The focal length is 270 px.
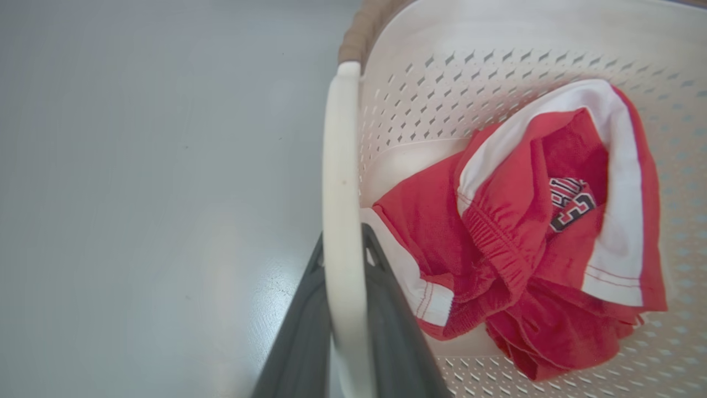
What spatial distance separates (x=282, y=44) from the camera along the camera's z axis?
0.886 feet

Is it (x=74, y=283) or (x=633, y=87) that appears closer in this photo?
(x=633, y=87)

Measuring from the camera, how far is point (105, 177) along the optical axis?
24.4 centimetres

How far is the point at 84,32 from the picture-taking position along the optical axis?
0.256 meters

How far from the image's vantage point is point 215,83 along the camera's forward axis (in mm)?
262

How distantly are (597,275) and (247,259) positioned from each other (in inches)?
10.17

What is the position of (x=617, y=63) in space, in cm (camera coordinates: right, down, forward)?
(16.5, -7.9, 15.9)

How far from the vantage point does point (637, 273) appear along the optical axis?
145mm

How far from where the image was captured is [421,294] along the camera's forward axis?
0.484 feet

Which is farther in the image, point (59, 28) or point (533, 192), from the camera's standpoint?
point (59, 28)

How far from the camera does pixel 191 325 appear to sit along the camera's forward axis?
0.776ft

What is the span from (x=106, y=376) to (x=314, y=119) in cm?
29.9

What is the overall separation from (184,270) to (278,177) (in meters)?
0.119

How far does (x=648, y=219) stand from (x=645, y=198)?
1.3 centimetres

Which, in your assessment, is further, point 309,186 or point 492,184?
point 309,186

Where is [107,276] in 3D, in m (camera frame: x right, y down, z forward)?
(-0.220, 0.078, 0.236)

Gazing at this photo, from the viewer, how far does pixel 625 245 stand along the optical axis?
0.148 meters

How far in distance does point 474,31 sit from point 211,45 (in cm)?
24.5

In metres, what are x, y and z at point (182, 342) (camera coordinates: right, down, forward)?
(-0.150, 0.135, 0.234)

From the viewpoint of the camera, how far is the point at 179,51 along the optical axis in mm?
261

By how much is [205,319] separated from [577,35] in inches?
13.41
